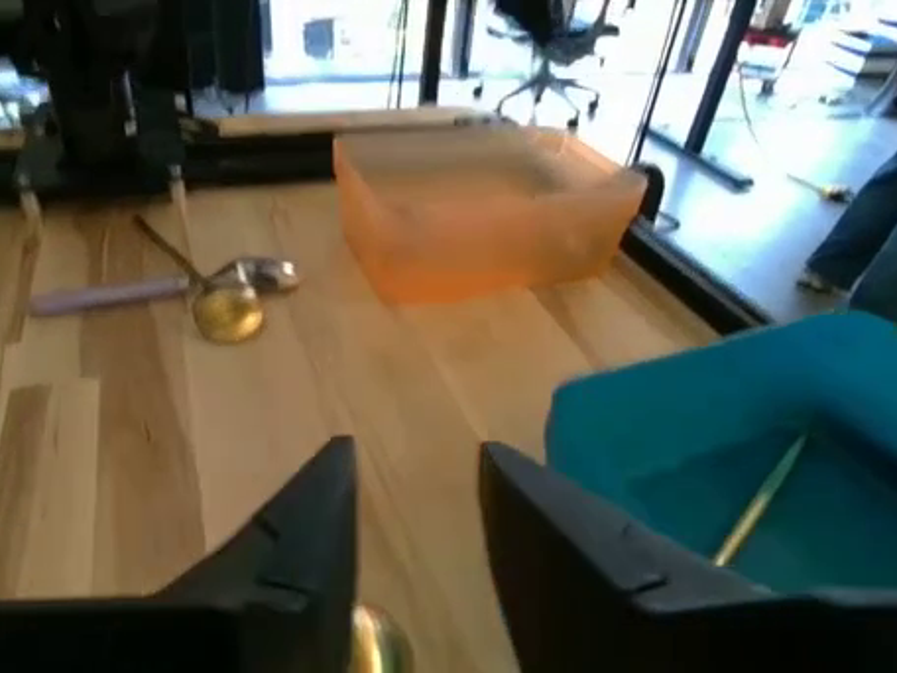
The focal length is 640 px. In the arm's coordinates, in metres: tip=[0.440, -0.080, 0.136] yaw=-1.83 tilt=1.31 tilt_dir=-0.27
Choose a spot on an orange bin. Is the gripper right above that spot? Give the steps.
Orange bin: pixel (490, 207)
Where the gripper would land: below the image
Error right in the image ≈ 0.060 m
Error up in the image ≈ 0.283 m
Image right, in the arm's axes = (cos(yaw), sin(yaw)) = (cos(-1.83), sin(-1.83)) = (-0.256, -0.967)
Image up, in the arm's axes = (-sin(yaw), cos(yaw)) = (0.967, -0.256)
Move = error right × image right + error up × image up = 0.060 × (-0.256, -0.967) + 0.283 × (0.967, -0.256) = (0.258, -0.130) m
New position = tip + move = (0.440, -0.080) + (0.258, -0.130) = (0.698, -0.210) m
Distance to move = √(0.258² + (-0.130)²) = 0.289 m
Lined up (within 0.02 m)? 0.289 ≥ 0.02, so no
